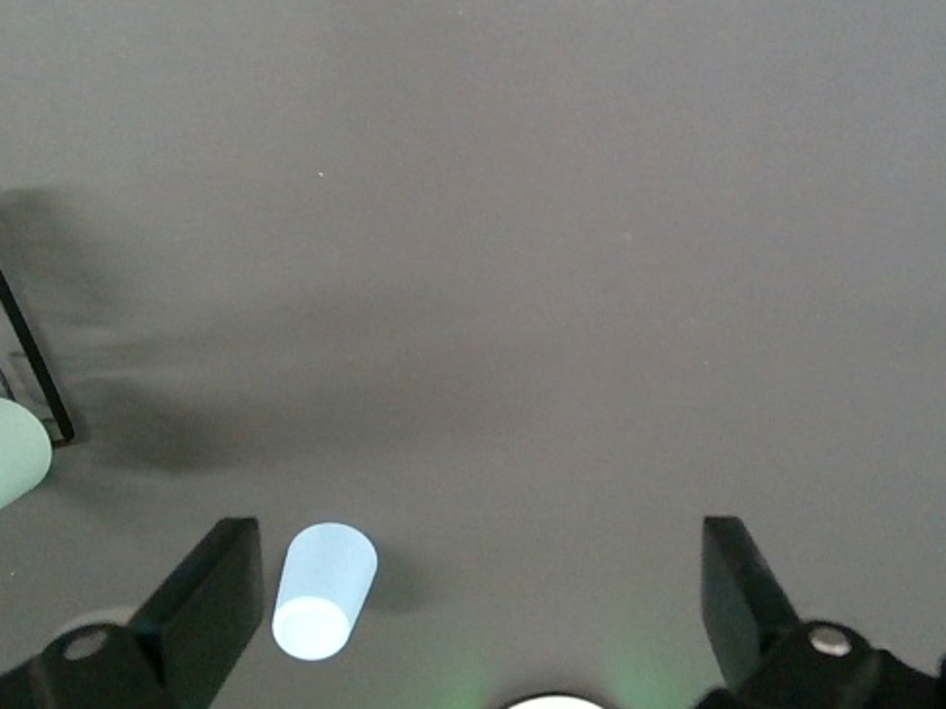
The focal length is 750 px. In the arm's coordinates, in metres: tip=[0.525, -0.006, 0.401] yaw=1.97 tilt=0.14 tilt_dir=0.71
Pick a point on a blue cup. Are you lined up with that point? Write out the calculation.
Blue cup: pixel (325, 589)
Spot straight below the gripper: (471, 224)
Offset right in the image ≈ -0.115 m
Offset up in the image ≈ -0.261 m
Image right, in the arm's axes = (cos(yaw), sin(yaw)) = (cos(1.97), sin(1.97)) = (-0.389, 0.921)
Image up, in the arm's axes = (-sin(yaw), cos(yaw)) = (-0.921, -0.389)
Move = offset right × image right + offset up × image up = -0.115 × (-0.389, 0.921) + (-0.261) × (-0.921, -0.389) = (0.285, -0.004) m
Goal = tip + move = (0.525, -0.006) + (0.285, -0.004) = (0.810, -0.010) m
Distance to move = √(0.285² + (-0.004)²) = 0.285 m
Lined up (within 0.02 m)? 0.285 ≥ 0.02, so no
